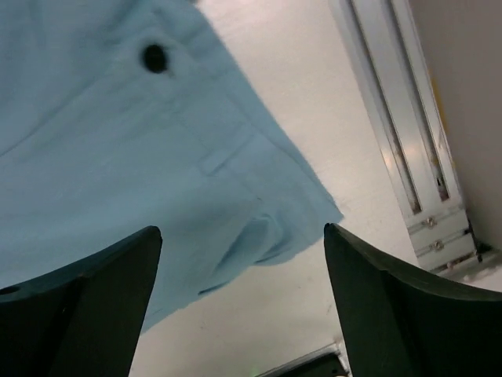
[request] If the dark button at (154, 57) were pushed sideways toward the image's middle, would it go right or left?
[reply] right
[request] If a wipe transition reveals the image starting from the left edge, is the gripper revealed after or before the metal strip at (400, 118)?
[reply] before
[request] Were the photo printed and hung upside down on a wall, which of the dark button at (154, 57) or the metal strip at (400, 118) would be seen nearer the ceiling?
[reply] the metal strip
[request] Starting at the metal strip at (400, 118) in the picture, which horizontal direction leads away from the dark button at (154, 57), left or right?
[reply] right
